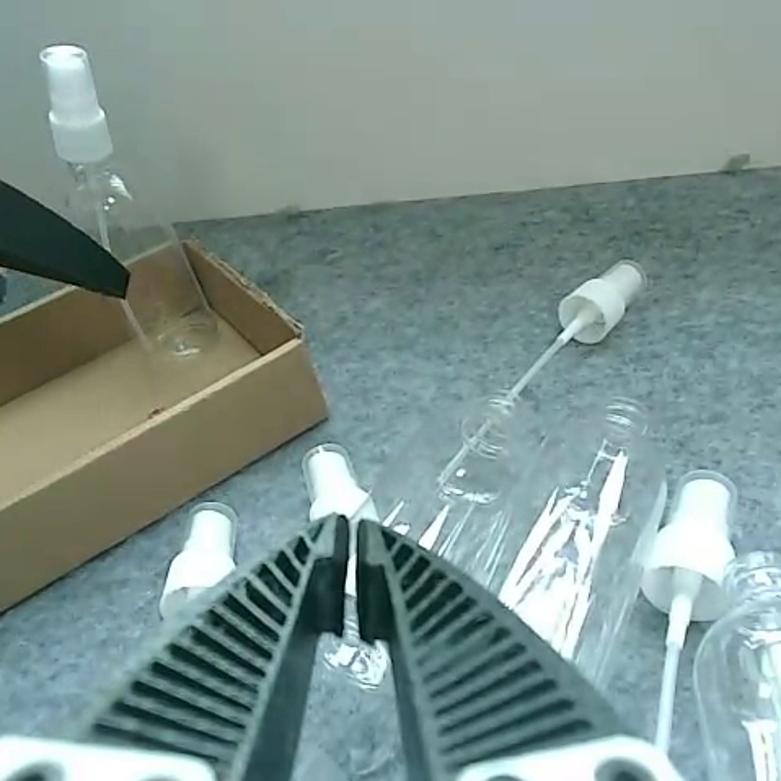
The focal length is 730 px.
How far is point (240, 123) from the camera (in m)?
0.455
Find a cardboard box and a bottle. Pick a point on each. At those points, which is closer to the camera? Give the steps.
Cardboard box: pixel (46, 447), depth ≈ 33.8 cm
Bottle: pixel (168, 313), depth ≈ 38.0 cm
Depths: 33.8 < 38.0
Answer: cardboard box
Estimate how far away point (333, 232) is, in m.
0.447
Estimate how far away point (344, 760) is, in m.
0.197
